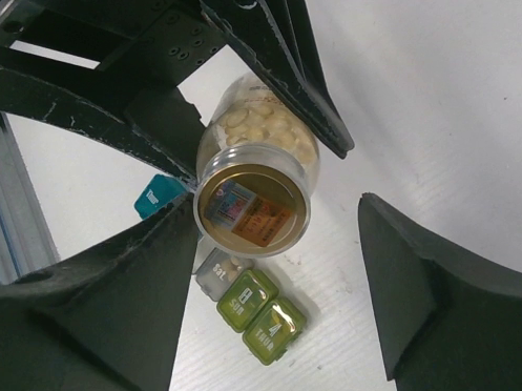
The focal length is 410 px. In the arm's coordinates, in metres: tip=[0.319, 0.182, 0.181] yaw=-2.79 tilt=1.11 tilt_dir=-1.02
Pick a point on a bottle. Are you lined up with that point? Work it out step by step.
Bottle: pixel (256, 153)
Where the gripper would land if lowered straight down: (279, 200)
Gap right in the image ≈ 0.000 m
Gap up in the image ≈ 0.014 m
Image right, in the arm's axes = (cos(yaw), sin(yaw)) = (cos(-2.79), sin(-2.79)) = (-0.939, -0.344)
Image up, in the arm's axes = (-sin(yaw), cos(yaw)) = (0.344, -0.939)
Move = gap right × image right + gap up × image up = 0.000 × (-0.939, -0.344) + 0.014 × (0.344, -0.939) = (0.005, -0.013) m
Goal = tip + move = (0.319, 0.182) + (0.005, -0.013) = (0.324, 0.169) m
Distance to move = √(0.005² + (-0.013)²) = 0.014 m
Lined up (within 0.02 m)? 0.014 < 0.02, so yes
